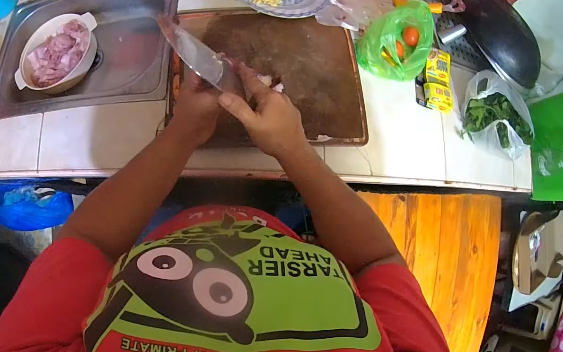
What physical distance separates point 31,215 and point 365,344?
1011 mm

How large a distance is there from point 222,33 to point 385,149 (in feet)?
1.338

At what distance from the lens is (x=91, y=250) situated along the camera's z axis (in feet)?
0.791

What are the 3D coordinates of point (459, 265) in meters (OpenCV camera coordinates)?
(0.557, 0.250, 0.738)

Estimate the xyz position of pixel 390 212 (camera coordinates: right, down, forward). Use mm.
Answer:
(285, 87, 714)

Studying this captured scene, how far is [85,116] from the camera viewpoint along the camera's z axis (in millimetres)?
494

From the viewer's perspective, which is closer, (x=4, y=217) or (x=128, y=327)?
(x=128, y=327)

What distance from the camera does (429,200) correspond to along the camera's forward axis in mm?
738

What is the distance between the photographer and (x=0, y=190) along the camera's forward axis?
57.6 cm

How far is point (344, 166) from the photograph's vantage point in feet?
1.845

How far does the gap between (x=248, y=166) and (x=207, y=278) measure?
1.121 feet

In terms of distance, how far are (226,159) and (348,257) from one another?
0.972 ft

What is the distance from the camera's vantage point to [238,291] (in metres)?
0.217

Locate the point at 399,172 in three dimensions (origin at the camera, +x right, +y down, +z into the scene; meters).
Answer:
(0.250, -0.010, 0.577)

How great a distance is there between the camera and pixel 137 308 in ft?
0.532

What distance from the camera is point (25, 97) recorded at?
0.546 m

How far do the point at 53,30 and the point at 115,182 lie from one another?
73.7cm

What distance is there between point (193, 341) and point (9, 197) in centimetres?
94.2

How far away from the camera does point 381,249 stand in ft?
1.166
